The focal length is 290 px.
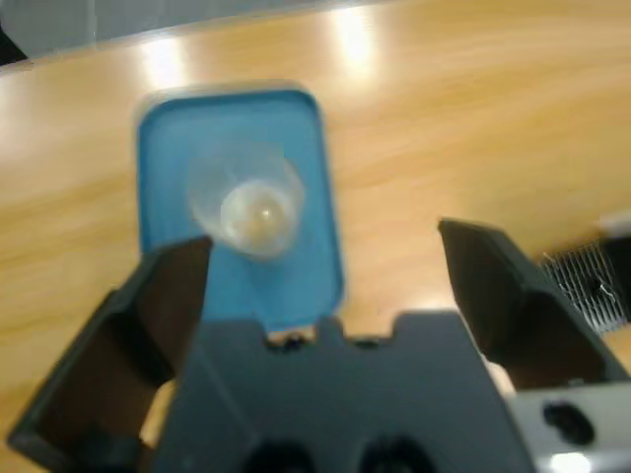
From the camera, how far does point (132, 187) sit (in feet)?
0.87

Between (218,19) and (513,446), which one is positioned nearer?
(513,446)

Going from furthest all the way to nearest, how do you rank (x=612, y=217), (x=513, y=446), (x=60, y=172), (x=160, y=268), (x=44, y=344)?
(x=612, y=217) → (x=60, y=172) → (x=44, y=344) → (x=160, y=268) → (x=513, y=446)

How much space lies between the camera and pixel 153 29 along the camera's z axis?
1086mm

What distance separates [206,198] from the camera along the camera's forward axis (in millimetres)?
267

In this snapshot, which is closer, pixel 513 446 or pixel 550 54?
pixel 513 446

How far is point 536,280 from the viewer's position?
74 millimetres

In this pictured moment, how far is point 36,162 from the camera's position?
0.27m

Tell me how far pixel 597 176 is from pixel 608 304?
0.13 meters

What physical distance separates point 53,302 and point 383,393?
0.32 metres

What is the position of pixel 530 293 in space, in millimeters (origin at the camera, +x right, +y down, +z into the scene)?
(52, 9, 72)

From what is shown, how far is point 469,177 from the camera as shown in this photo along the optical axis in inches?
11.25

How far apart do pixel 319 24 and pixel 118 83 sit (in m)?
0.21

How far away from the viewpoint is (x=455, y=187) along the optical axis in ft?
0.93

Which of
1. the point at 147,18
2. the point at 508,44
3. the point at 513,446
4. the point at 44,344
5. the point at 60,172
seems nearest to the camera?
the point at 513,446

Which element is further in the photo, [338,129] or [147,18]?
[147,18]

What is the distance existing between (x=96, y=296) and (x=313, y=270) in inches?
7.41

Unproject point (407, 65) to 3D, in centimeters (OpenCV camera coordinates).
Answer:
(8.7, -19.4, 29.9)

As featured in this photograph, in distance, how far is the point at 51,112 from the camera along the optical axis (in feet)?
0.89

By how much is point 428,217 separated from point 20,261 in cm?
37.0

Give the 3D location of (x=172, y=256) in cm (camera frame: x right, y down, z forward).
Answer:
(-4.7, 0.0, 9.1)

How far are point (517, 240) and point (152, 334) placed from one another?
0.31 meters

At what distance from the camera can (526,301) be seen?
0.07 m
